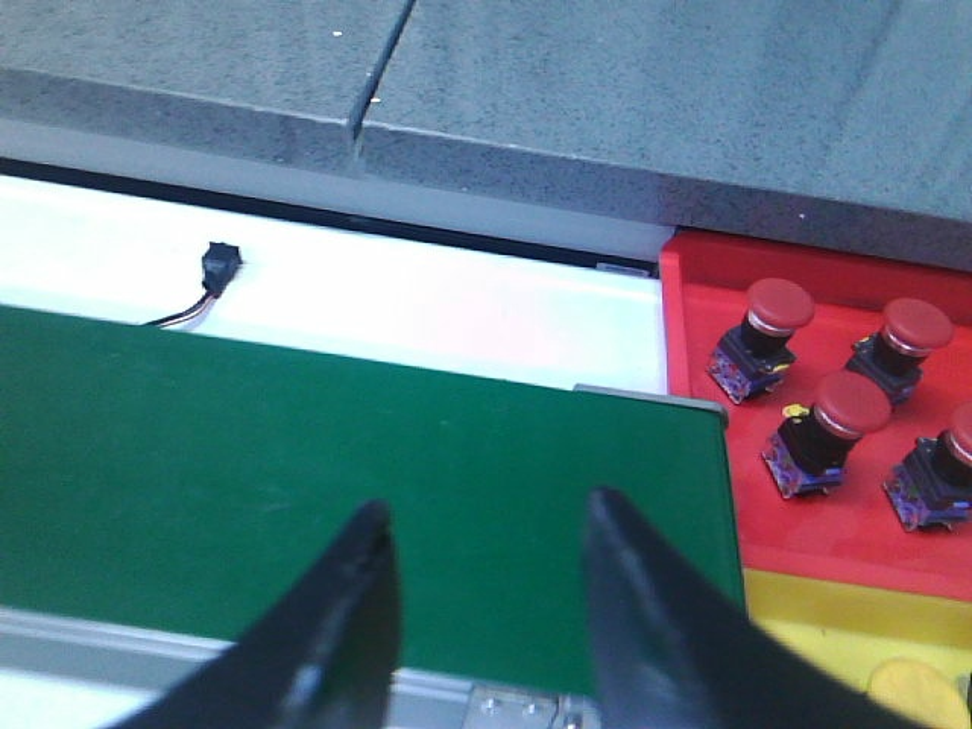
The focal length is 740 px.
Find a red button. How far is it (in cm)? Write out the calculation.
Location: (781, 304)
Edge pixels: (749, 304), (813, 304)
Size in pixels = 813 - 749 = 64 px
True size ~ 3.5 cm
Distance = focal length * true size / size in pixels = 740 * 3.5 / 64 = 40.5 cm
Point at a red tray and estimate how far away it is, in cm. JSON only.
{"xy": [845, 535], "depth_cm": 41.2}
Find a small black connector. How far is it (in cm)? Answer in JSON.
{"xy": [220, 261], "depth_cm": 49.7}
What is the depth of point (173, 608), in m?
0.289
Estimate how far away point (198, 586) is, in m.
0.295
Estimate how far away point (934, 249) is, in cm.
48.5
